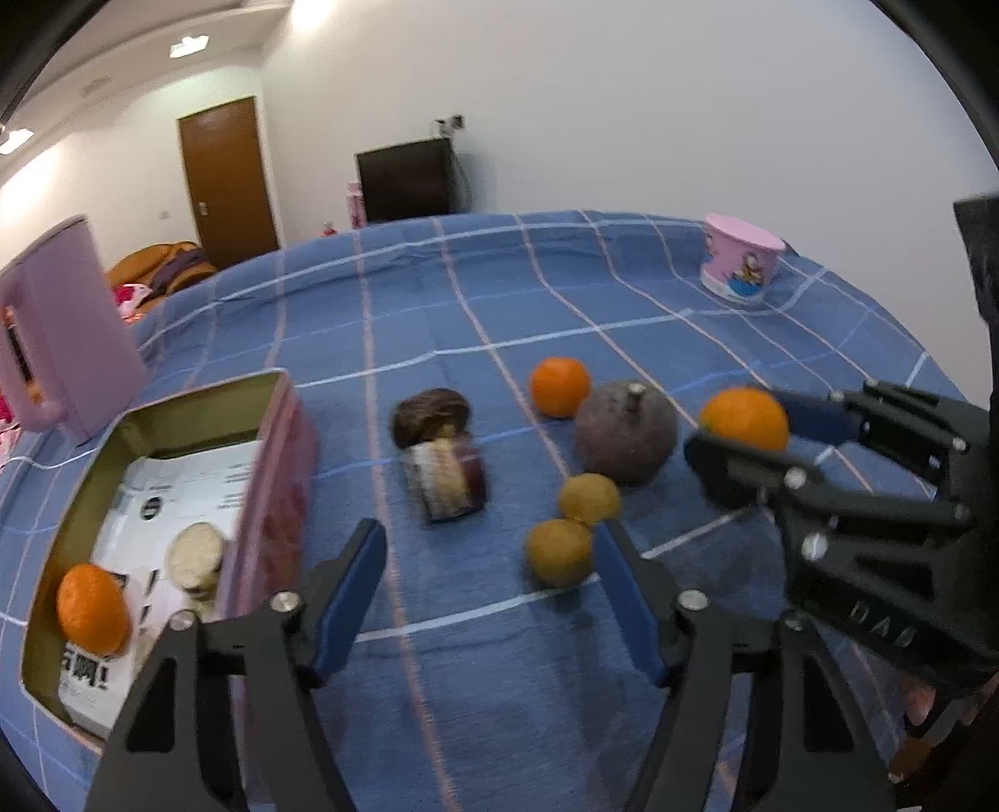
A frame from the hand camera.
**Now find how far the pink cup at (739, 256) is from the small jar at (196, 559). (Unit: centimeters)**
50

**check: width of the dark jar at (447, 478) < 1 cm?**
no

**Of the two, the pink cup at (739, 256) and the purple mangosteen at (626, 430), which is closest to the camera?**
purple mangosteen

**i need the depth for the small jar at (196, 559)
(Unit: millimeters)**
113

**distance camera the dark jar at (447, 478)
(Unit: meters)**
0.15

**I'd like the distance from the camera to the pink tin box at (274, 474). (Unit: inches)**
6

